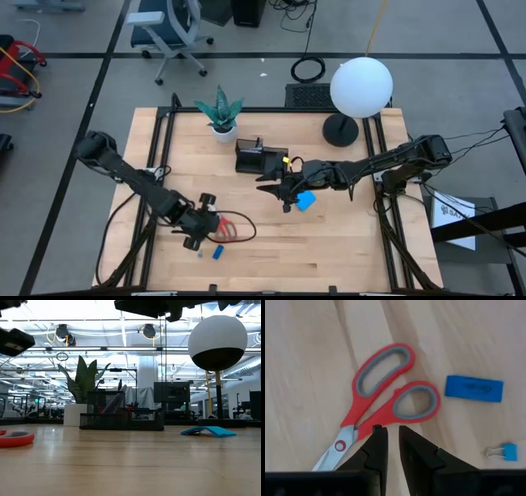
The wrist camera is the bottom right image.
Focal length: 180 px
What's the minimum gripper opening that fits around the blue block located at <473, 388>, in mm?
21
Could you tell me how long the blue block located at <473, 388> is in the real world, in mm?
51
